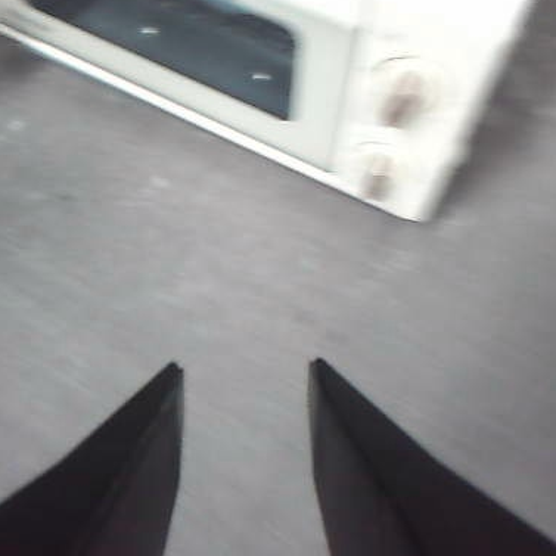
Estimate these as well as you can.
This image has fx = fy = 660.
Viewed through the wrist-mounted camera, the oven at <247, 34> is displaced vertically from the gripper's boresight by 1.3 inches up.
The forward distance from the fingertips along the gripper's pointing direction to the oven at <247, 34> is 12.1 inches.
